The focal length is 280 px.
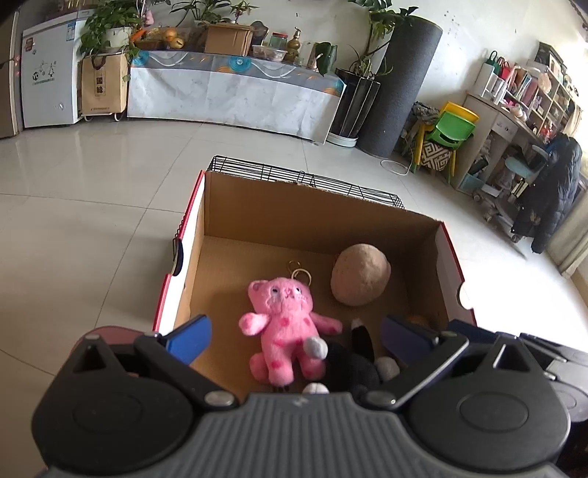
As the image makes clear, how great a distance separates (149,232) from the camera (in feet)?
2.365

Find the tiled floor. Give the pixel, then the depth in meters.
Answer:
(91, 220), 0.684 meters

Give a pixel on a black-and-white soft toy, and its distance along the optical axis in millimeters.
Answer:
(354, 364), 267 millimeters

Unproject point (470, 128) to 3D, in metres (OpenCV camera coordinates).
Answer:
(1.097, -0.804, 1.380)

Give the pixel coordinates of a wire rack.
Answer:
(305, 178)

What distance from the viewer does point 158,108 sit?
1.226 m

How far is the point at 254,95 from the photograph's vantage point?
128.2cm

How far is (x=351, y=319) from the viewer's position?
35.1cm

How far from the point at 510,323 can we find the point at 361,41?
69.40 inches

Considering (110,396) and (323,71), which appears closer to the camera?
(110,396)

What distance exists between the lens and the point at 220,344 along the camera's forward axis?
0.291 meters

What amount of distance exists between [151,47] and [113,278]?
1.317m

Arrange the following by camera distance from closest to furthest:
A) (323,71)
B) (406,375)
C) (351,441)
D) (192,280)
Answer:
1. (351,441)
2. (406,375)
3. (192,280)
4. (323,71)

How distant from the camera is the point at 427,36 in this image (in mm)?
1044

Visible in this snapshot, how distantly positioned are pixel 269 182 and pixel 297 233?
0.309 ft

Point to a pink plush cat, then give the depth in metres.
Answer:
(284, 327), 0.280 metres

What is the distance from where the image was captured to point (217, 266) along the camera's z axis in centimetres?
34.7

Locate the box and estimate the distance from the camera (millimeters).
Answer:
(367, 220), 346 millimeters

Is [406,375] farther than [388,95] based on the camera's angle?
No

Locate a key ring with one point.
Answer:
(301, 274)

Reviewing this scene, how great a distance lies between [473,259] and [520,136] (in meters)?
1.749

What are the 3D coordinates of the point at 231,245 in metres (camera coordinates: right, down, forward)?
(-0.094, -0.011, 0.371)

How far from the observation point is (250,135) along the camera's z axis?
1369 millimetres
